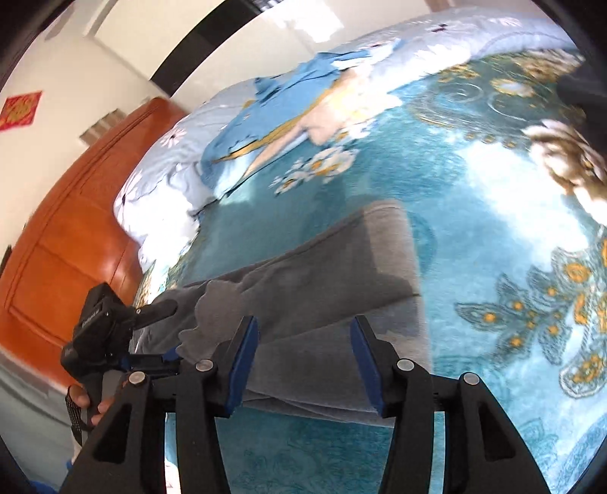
Give the depth of the point at (227, 140) relative to the camera.
[A] 18.5 in
[B] 9.5 in
[C] 4.9 in
A

Can you tell me which is farther away, the point at (444, 221) or the point at (131, 356)?
[A] the point at (131, 356)
[B] the point at (444, 221)
A

Depth of the point at (213, 107) from the viewer?
[A] 36.5 in
[B] 21.2 in
A

Relative to the camera, is the point at (286, 243) farther off than the point at (439, 193)?
[A] No
[B] Yes
B

